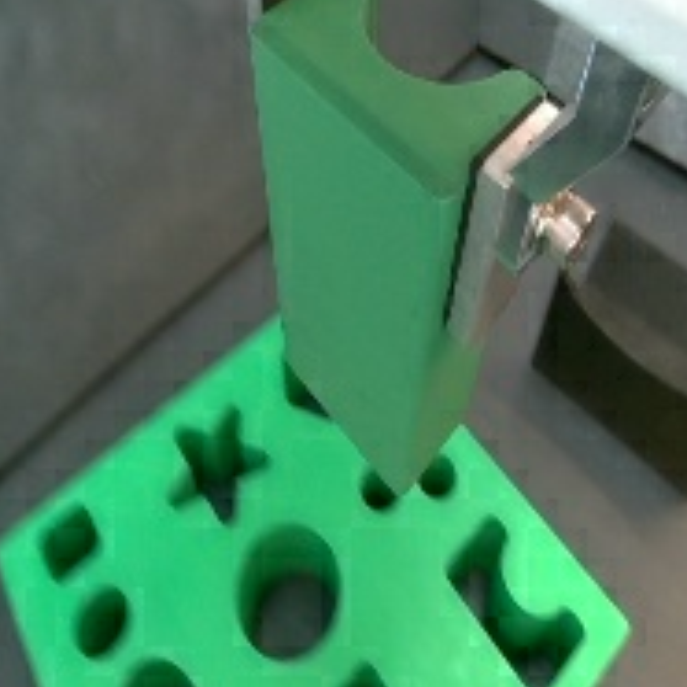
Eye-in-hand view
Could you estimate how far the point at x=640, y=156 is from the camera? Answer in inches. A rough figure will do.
21 inches
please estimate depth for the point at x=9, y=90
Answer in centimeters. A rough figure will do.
37 centimeters
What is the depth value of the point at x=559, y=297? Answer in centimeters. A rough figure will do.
37 centimeters
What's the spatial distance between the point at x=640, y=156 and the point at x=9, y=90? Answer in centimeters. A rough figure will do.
52 centimeters
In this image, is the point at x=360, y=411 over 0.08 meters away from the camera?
Yes
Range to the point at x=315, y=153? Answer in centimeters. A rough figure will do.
13 centimeters
